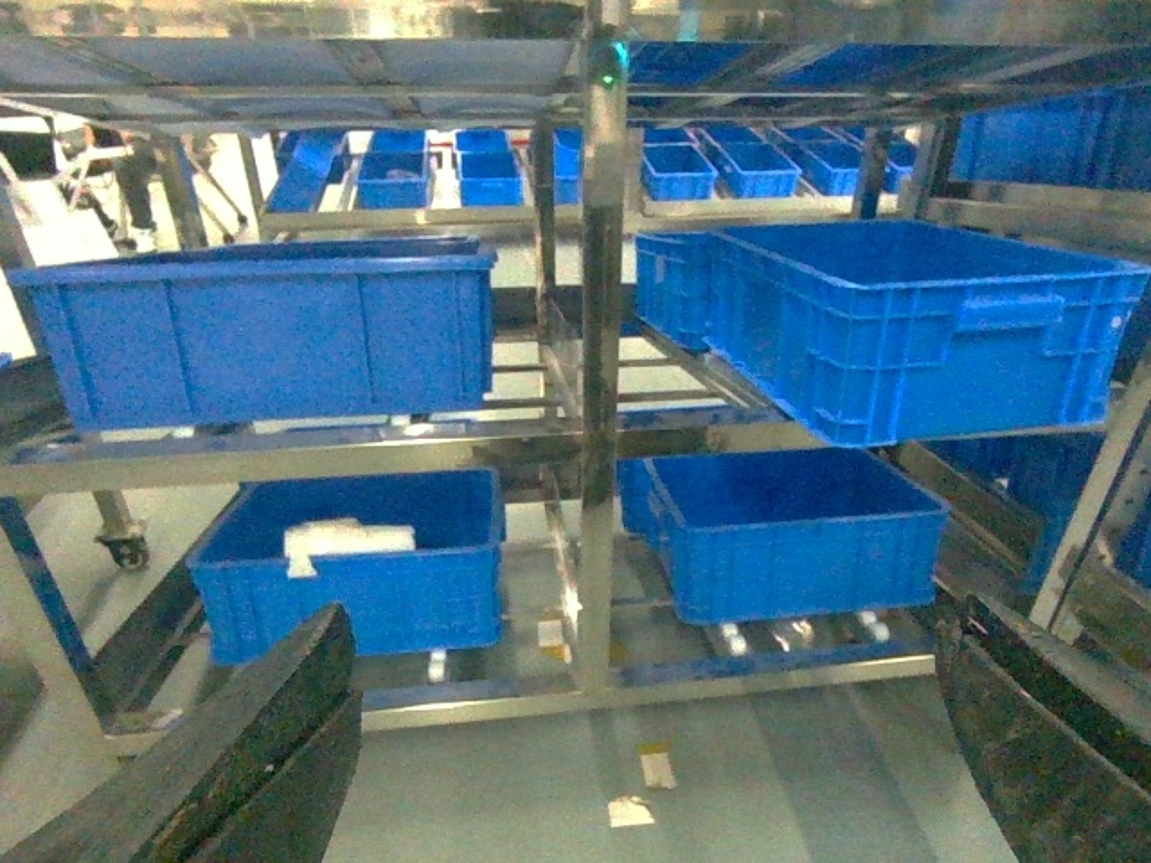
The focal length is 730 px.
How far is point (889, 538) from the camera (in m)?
1.10
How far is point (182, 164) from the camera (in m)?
1.25
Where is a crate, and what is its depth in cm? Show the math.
Location: (285, 331)
Edges: (47, 344), (489, 320)
Size in pixels = sqrt((489 - 47)**2 + (344 - 320)**2) = 443 px
Physical size ~ 45.4 cm
Depth = focal length * physical size / size in pixels = 730 * 45.4 / 443 = 74.8 cm
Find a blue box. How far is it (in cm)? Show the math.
Location: (428, 597)
Edges: (194, 576), (499, 557)
Size in pixels = sqrt((499 - 194)**2 + (576 - 557)**2) = 306 px
Physical size ~ 41.2 cm
Depth = focal length * physical size / size in pixels = 730 * 41.2 / 306 = 98.3 cm
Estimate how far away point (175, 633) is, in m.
1.15
